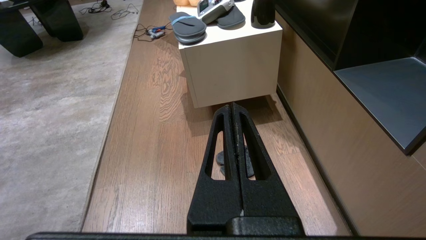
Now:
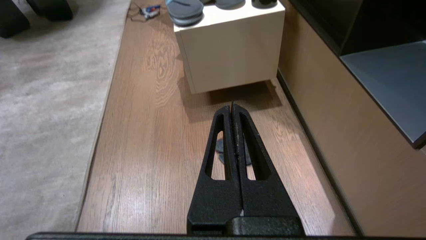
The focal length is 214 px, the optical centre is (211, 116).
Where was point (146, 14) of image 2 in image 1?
[152, 34]
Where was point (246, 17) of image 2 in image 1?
[246, 35]
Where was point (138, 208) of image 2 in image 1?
[140, 220]
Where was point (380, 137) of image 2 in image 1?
[375, 146]
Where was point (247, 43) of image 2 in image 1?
[247, 60]
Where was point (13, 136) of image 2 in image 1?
[21, 149]
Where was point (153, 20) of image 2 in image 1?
[158, 40]
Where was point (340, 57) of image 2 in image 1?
[334, 72]
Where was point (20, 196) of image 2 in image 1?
[24, 207]
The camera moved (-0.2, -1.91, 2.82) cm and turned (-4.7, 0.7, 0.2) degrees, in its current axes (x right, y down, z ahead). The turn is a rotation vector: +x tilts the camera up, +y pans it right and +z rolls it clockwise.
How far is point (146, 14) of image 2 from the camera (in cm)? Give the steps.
In image 1: (152, 34)
Lens distortion: small
With the camera's turn undone = (152, 34) rotated by (4.7, -0.7, -0.2) degrees = (147, 13)
Parallax in x = 147 - 146 = 1 px, too small to triangulate
Depth ≈ 168.6 cm
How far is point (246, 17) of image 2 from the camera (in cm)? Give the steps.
In image 1: (246, 35)
Lens distortion: small
With the camera's turn undone = (246, 35) rotated by (4.7, -0.7, -0.2) degrees = (244, 14)
Parallax in y = 14 - 17 = -3 px, too small to triangulate
Depth ≈ 71.7 cm
